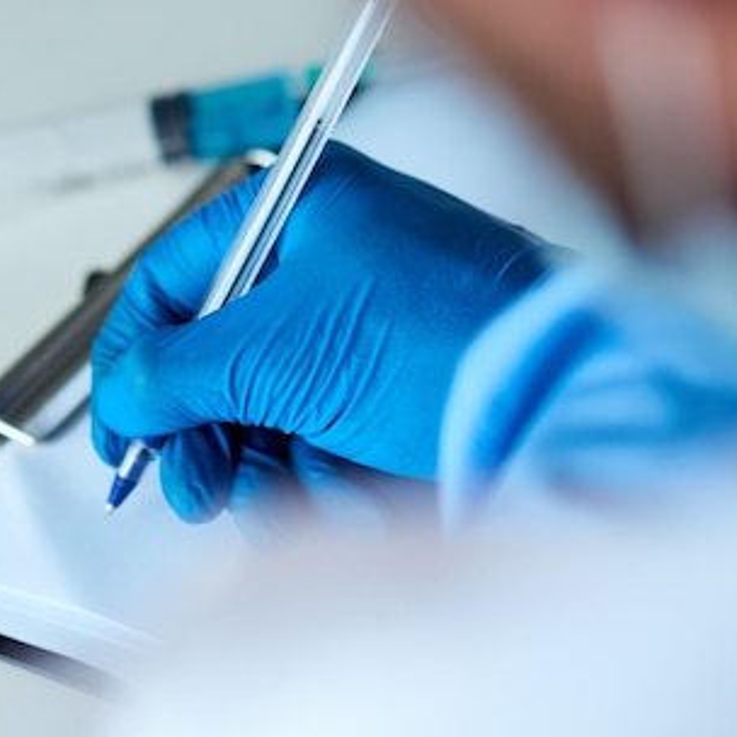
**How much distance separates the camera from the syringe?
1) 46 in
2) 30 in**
2

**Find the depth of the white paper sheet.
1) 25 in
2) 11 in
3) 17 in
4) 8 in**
1

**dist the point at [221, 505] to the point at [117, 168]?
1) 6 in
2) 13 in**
1

